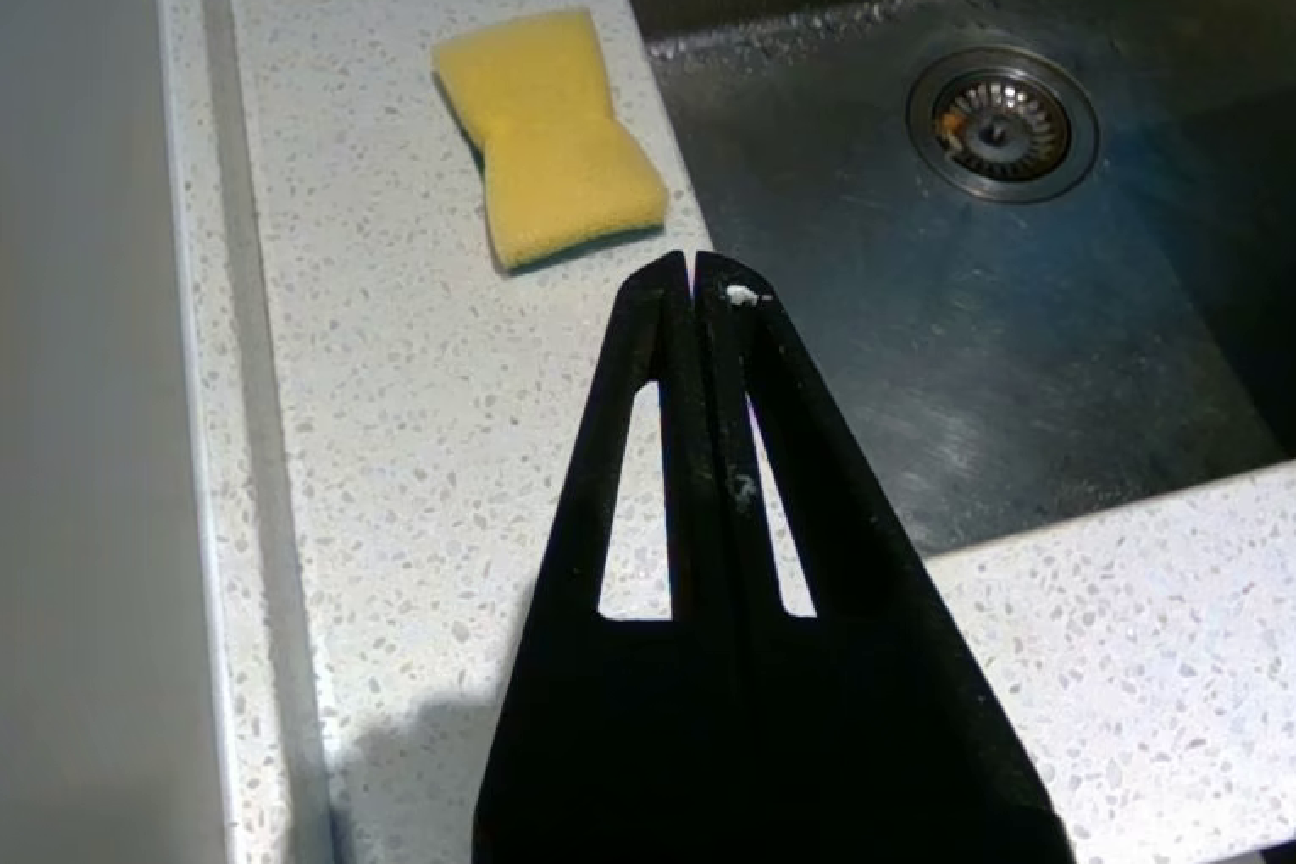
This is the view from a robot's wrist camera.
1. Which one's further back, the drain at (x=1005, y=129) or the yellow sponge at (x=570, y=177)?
the drain
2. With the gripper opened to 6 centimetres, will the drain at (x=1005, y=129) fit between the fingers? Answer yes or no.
no
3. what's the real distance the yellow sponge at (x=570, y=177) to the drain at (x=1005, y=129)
393 millimetres
